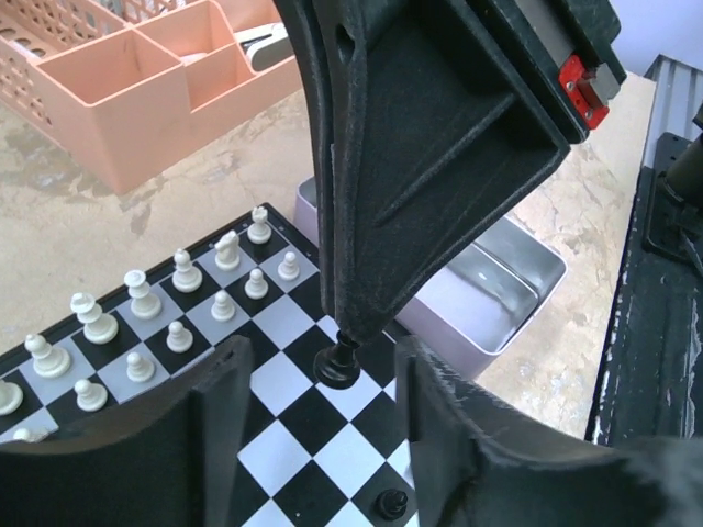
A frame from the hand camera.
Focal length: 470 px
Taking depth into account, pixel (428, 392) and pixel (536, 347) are 29 cm apart.
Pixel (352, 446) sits 28 cm from the camera.
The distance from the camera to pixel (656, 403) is 35 cm.
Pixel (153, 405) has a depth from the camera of 9 cm.
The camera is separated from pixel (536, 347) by 37 cm.
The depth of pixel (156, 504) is 7 cm.
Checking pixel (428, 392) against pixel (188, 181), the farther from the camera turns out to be pixel (188, 181).
